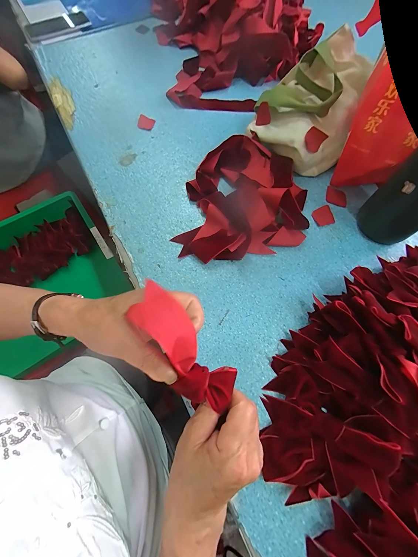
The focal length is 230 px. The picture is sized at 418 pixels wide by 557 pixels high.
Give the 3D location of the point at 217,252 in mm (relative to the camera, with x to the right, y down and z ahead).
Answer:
(13, -38, 330)

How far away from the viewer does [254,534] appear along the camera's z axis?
23.0cm

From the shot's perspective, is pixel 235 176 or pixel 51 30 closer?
pixel 235 176

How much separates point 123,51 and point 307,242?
0.67m

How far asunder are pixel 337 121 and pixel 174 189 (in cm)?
29.8

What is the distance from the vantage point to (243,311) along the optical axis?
0.32 m

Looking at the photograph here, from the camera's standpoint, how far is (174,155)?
43.3cm

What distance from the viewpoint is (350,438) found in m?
0.23

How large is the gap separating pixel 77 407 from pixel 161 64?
720mm

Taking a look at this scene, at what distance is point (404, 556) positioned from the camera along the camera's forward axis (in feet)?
0.61

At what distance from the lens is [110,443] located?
0.24 metres

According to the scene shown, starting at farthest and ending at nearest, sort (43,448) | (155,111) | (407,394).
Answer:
(155,111), (407,394), (43,448)

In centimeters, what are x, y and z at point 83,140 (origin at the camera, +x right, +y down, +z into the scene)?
(-24.6, -27.0, 44.5)

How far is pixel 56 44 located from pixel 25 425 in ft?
2.76

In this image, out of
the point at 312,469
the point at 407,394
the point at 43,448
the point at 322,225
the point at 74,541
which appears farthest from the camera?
the point at 322,225

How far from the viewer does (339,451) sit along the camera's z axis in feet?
0.77

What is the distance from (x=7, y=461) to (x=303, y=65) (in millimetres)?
662

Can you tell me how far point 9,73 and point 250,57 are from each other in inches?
22.08

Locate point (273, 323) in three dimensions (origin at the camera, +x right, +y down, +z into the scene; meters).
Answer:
(0.089, 0.062, 0.312)

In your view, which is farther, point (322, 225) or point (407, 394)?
point (322, 225)

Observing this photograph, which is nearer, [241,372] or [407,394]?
[407,394]

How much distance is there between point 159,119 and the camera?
47.3 cm

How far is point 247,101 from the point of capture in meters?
0.49
